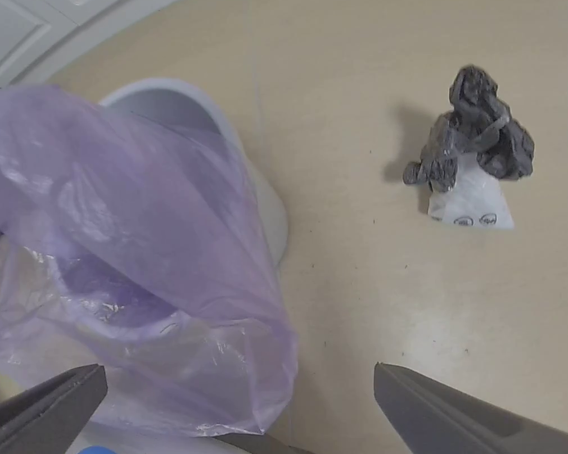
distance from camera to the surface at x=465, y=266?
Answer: About 14.3 in
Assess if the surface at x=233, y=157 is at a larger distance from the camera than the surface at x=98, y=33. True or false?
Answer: False
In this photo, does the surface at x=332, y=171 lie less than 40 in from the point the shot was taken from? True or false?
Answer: True
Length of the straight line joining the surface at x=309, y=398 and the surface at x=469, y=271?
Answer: About 11.1 in
